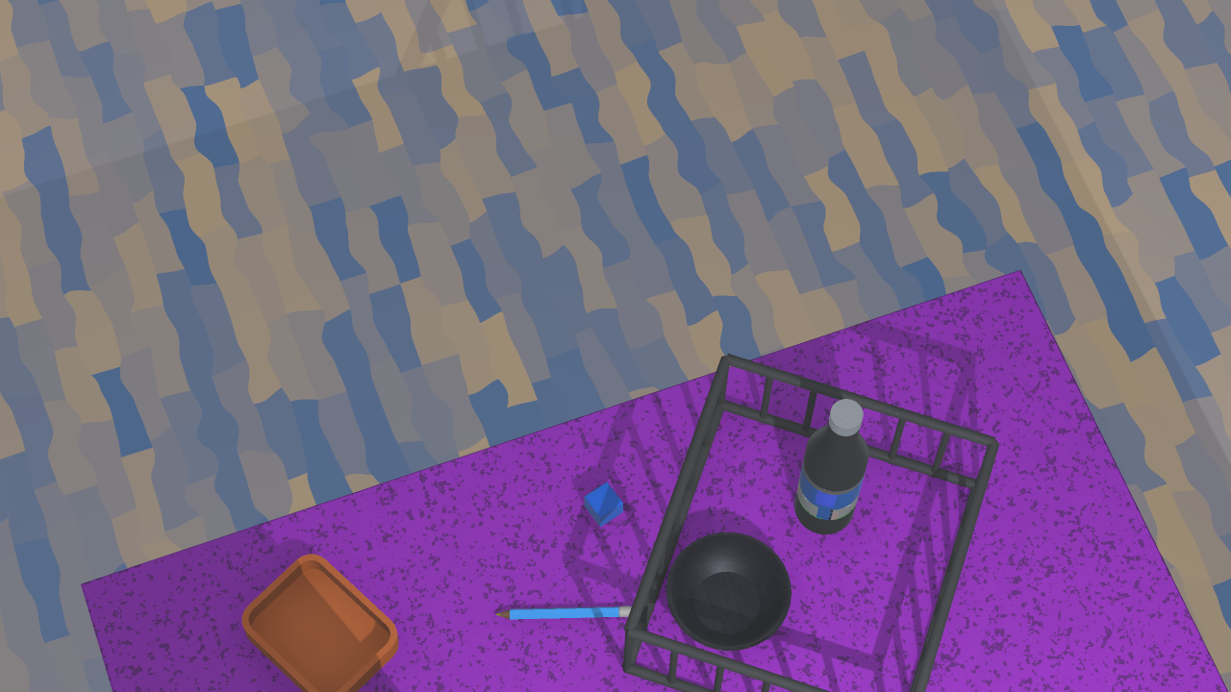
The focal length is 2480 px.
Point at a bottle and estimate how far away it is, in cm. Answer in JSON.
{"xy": [833, 471], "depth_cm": 233.0}
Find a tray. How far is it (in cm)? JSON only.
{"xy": [320, 629], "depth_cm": 241.3}
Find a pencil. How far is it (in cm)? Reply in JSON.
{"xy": [566, 612], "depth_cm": 241.7}
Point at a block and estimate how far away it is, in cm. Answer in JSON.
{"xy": [603, 504], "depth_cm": 244.6}
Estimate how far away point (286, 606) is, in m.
2.423
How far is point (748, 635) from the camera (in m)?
2.407
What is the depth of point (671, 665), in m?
2.333
